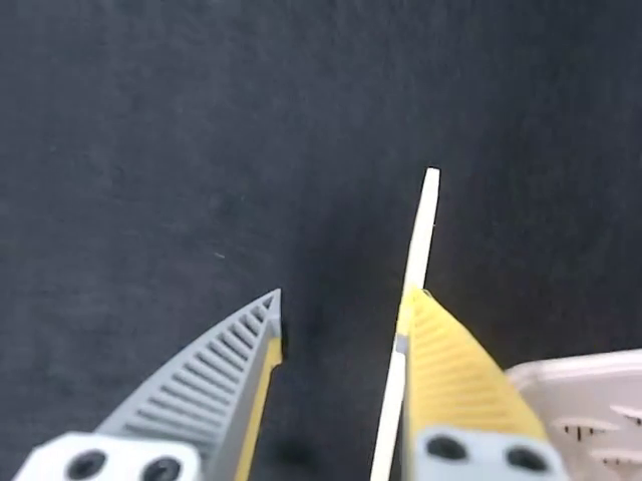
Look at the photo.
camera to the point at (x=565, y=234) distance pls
13.9 cm
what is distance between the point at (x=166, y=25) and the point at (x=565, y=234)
13.1 cm
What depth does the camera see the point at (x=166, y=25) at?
12.5 cm
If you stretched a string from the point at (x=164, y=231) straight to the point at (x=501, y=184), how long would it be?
10.0 cm
